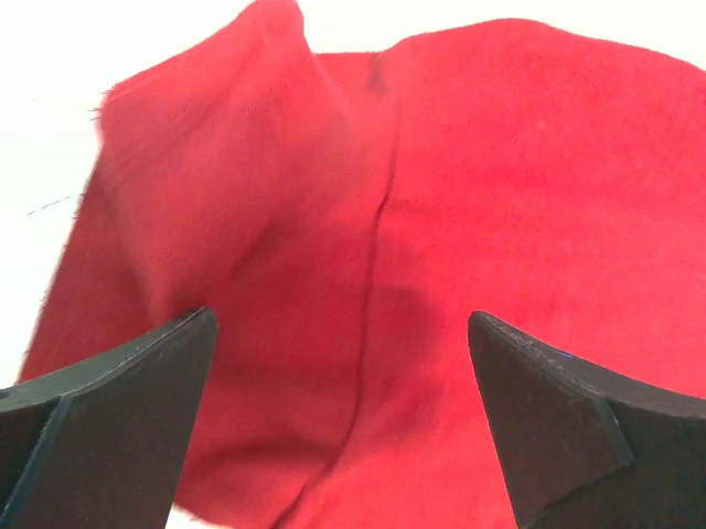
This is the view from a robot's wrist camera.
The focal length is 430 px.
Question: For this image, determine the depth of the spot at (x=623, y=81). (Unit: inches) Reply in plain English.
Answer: Depth: 7.4 inches.

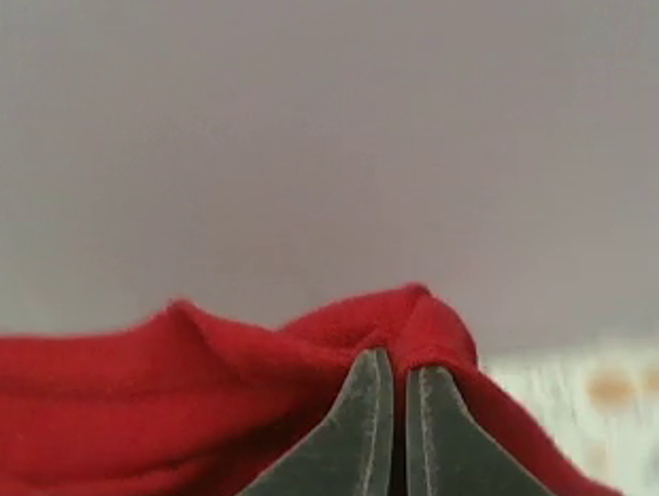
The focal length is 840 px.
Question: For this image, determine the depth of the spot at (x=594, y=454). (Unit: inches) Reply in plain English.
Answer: Depth: 23.3 inches.

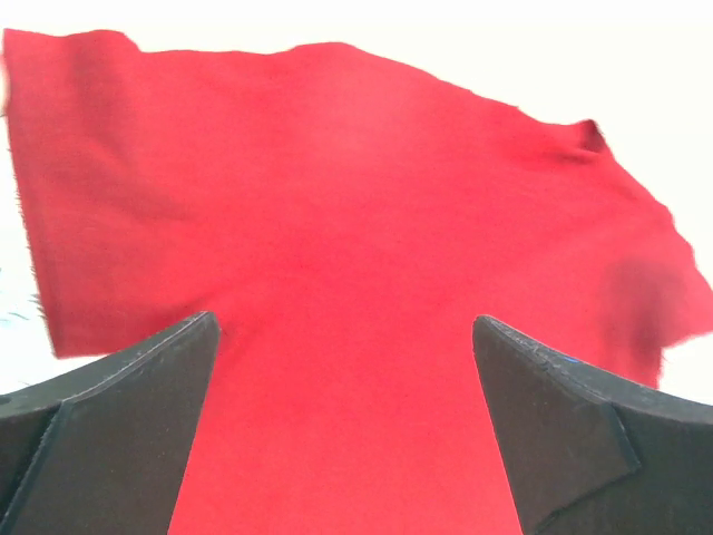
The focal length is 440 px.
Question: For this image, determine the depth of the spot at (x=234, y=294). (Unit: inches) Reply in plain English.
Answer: Depth: 11.3 inches.

